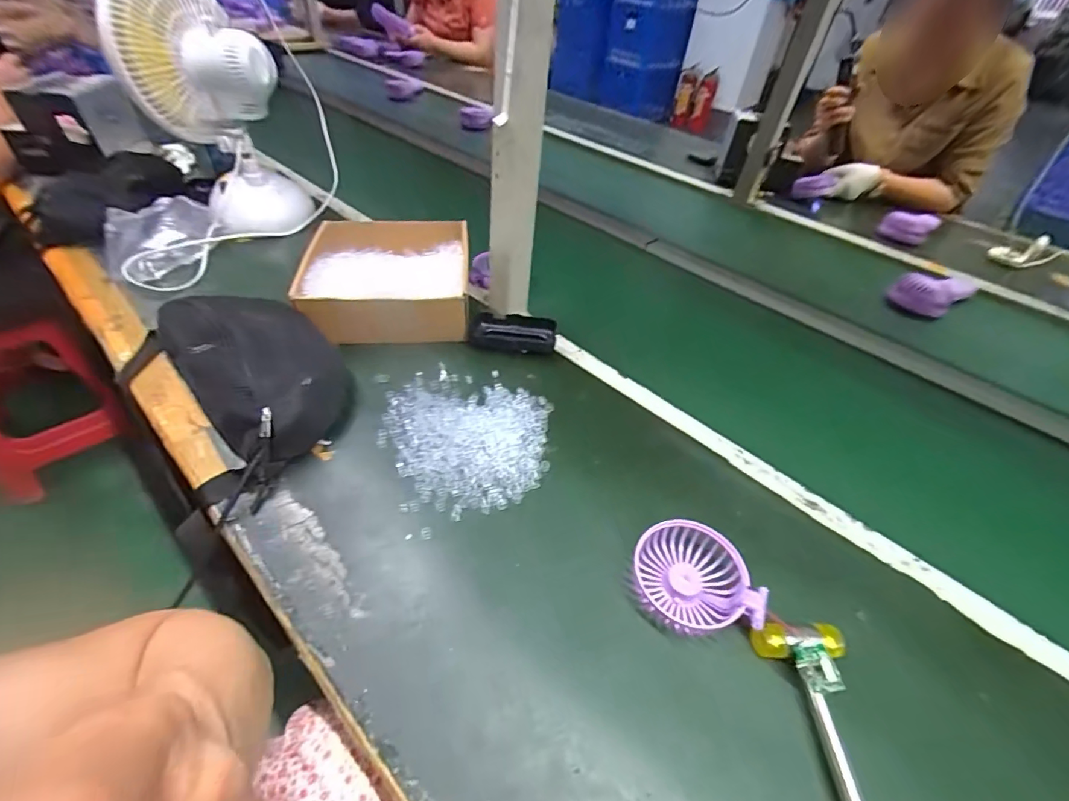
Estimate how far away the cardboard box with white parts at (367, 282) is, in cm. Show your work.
Edges: (289, 287), (467, 286)
Physical size ≈ 24.0 cm
Apparent size = √((467 - 289)² + (287 - 286)²) = 178 px
Focal length ≈ 480 px
Depth = focal length × physical size / apparent size = 480 × 24.0 / 178 = 64.7 cm
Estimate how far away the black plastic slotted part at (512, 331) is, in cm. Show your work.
Edges: (467, 330), (556, 337)
Physical size ≈ 11.6 cm
Apparent size = √((556 - 467)² + (337 - 330)²) = 89 px
Depth = focal length × physical size / apparent size = 480 × 11.6 / 89 = 62.6 cm
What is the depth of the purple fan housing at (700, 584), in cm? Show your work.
Edges: (633, 588), (767, 589)
Physical size ≈ 11.1 cm
Apparent size = √((767 - 633)² + (589 - 588)²) = 134 px
Depth = focal length × physical size / apparent size = 480 × 11.1 / 134 = 39.8 cm
